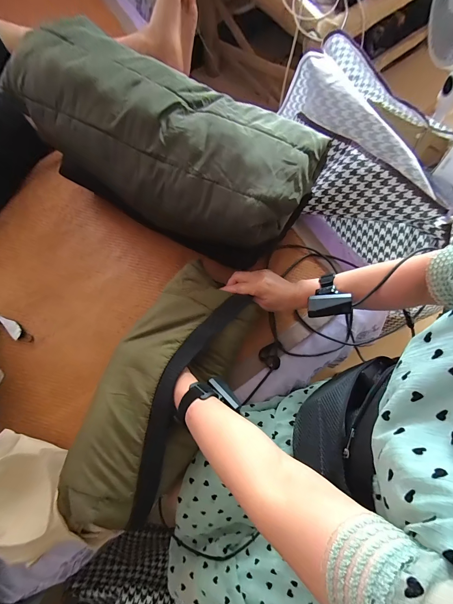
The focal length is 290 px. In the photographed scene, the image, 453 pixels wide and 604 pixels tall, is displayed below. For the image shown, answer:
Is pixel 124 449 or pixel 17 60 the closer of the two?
pixel 124 449

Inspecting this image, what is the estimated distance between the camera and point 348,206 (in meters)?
0.61

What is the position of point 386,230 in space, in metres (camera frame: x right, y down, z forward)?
(0.373, -0.158, 0.677)

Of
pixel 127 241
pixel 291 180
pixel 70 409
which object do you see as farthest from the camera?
pixel 127 241

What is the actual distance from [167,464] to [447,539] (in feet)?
1.25

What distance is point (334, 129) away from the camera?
0.64 metres

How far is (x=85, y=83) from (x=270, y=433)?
0.61 metres

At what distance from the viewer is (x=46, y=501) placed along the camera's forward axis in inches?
17.84

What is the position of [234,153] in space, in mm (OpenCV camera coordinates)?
(13, -211, 457)

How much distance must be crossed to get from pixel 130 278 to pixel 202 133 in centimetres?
31.1

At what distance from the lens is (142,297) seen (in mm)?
615

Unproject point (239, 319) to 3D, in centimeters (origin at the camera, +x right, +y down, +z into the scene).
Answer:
(2.6, 3.6, 51.1)

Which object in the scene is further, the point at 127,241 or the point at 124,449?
the point at 127,241

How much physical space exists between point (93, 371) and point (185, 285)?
0.25 meters

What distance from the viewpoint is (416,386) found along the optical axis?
0.25 metres

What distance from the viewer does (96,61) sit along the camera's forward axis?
1.602ft

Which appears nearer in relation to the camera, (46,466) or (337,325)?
(46,466)

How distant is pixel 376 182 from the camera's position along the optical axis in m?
0.58

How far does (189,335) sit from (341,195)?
0.43 metres

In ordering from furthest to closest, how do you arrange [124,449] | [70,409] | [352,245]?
1. [352,245]
2. [70,409]
3. [124,449]

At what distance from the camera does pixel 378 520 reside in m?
0.19

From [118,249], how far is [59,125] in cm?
22.9

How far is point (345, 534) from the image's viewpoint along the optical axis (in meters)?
0.18
